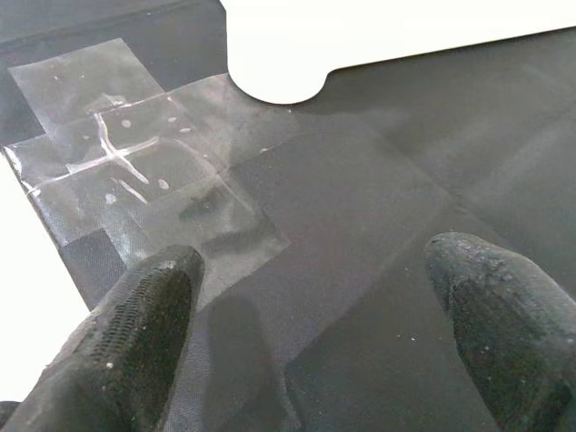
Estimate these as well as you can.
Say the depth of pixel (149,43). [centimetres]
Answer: 24.4 centimetres
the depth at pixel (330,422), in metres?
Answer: 0.136 metres
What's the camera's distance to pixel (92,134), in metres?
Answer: 0.195 metres
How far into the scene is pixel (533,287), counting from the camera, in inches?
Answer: 2.6 inches
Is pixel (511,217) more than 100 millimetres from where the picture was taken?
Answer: yes
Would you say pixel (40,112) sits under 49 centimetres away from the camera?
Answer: yes
